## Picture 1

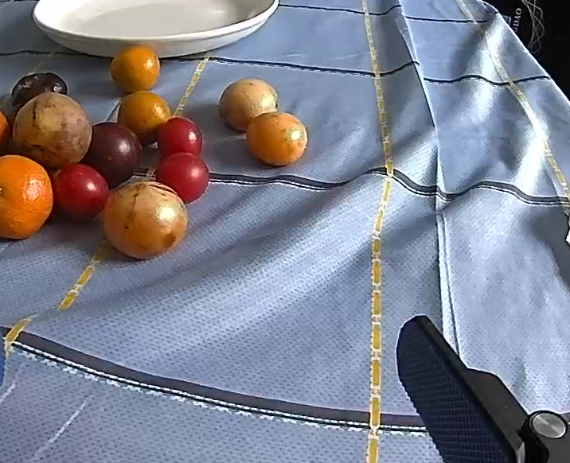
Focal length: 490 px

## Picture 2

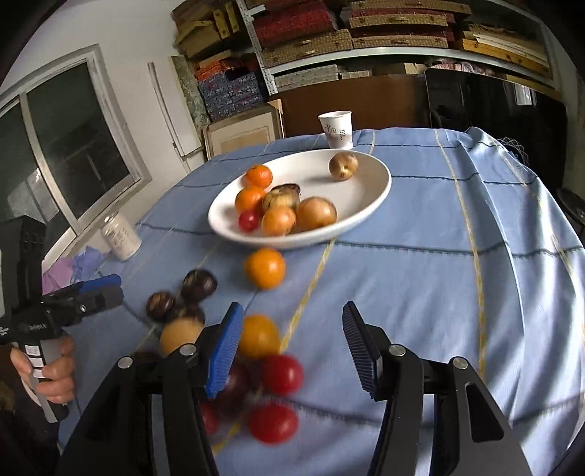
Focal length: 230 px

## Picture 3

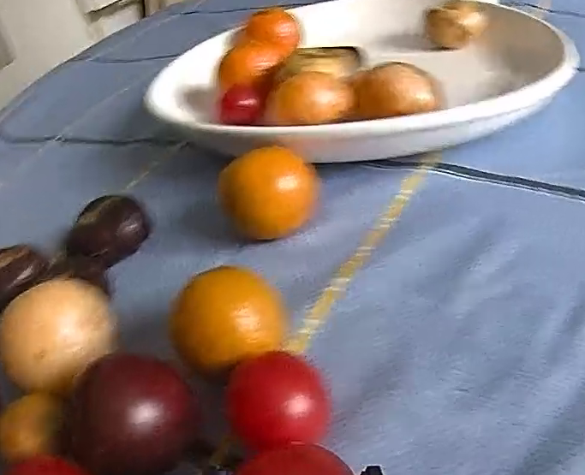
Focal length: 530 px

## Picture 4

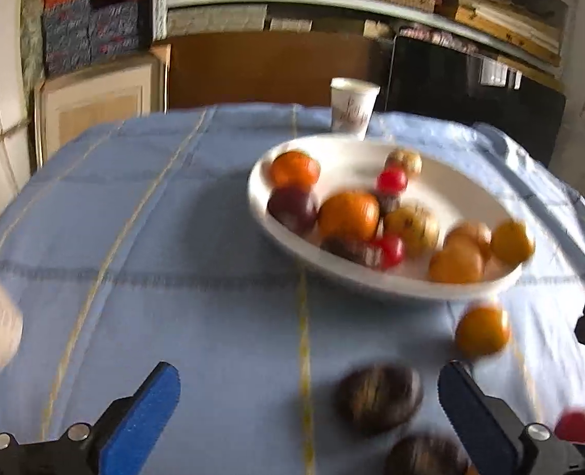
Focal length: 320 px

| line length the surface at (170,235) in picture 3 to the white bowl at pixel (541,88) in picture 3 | 0.186 meters |
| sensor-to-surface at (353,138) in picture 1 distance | 0.351 meters |
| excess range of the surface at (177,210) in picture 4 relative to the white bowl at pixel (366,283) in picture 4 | 0.111 meters |
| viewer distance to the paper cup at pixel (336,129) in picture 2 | 0.418 meters |
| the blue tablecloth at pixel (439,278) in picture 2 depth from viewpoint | 0.171 meters |
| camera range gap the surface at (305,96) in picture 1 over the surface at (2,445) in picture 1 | 0.236 meters |
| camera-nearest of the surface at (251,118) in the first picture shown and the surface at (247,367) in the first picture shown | The surface at (247,367) in the first picture shown |
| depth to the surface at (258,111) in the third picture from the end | 1.226 meters |
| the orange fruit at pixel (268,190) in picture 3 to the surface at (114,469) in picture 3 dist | 0.118 meters |
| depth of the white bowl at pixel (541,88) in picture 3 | 0.218 meters |
